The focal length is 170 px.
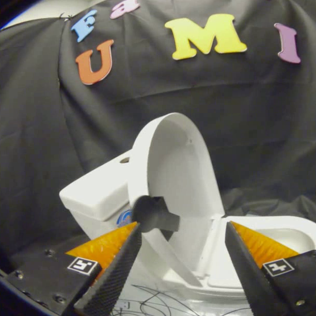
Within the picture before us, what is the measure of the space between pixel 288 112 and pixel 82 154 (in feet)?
4.564

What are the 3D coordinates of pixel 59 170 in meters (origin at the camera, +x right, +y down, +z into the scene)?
(-0.723, 0.098, 1.048)

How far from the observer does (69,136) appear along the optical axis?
1.104 meters

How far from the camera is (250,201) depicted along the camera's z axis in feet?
3.237

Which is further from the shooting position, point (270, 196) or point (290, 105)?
point (270, 196)

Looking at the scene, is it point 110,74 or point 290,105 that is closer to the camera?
point 290,105

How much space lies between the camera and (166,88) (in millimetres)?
831

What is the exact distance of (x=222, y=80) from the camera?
2.397ft

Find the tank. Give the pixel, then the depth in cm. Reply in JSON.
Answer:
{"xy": [95, 194], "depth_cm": 22.9}

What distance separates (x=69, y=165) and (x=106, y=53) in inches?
35.65

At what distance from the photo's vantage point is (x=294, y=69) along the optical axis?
0.540m

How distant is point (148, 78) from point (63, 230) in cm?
132.2

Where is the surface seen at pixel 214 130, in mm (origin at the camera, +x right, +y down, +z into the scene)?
(306, -180, 867)

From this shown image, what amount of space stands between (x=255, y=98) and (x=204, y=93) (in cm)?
28.4

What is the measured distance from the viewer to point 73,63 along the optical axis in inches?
34.61

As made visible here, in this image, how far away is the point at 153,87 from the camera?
847 mm

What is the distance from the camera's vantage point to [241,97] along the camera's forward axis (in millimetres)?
741
